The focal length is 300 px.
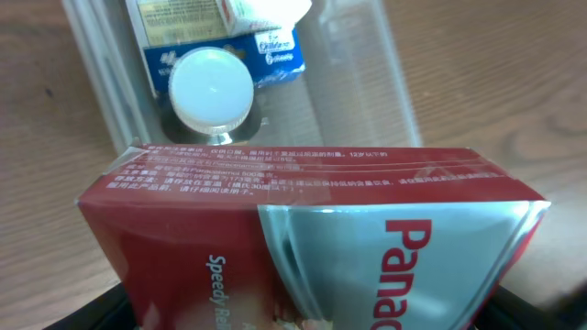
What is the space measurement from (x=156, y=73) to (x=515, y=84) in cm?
33.9

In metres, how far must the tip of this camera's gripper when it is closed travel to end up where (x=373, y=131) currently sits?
0.185

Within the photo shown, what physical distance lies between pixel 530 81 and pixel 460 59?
0.314ft

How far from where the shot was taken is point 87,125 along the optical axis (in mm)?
192

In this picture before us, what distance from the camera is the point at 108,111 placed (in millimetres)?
195

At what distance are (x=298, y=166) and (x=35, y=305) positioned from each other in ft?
0.712

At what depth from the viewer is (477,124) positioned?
29.1 cm

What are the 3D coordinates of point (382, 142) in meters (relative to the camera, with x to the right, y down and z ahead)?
(0.074, -0.020, 0.257)

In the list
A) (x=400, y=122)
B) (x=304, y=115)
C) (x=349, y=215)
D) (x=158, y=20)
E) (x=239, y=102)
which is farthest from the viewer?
(x=400, y=122)

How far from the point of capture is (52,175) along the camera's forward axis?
18.6 centimetres

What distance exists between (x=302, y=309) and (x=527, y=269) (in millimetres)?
355

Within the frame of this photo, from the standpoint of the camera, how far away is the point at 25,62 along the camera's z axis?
182 mm

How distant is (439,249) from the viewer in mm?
56

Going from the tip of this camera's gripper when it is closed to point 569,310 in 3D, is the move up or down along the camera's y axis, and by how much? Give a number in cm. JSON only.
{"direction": "down", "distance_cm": 12.4}

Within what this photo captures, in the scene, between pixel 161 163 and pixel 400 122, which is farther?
pixel 400 122

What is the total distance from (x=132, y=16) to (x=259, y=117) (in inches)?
3.91

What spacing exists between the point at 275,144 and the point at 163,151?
161 millimetres

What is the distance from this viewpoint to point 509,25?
306mm

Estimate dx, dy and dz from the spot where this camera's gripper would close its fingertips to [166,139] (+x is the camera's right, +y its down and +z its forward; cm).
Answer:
(-8.8, -5.2, 10.9)

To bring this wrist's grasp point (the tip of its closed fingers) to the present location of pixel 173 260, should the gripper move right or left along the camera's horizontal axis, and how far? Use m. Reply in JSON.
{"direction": "left", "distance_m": 0.022}

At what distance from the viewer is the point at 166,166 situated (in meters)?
0.063

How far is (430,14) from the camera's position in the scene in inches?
10.85

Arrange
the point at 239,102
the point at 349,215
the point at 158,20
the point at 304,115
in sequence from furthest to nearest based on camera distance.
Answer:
1. the point at 304,115
2. the point at 158,20
3. the point at 239,102
4. the point at 349,215

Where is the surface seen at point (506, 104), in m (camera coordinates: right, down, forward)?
(0.216, -0.062, 0.303)

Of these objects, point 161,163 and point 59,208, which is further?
point 59,208

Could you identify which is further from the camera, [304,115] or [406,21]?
[406,21]

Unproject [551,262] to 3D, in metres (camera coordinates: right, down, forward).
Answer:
(0.278, 0.105, 0.320)
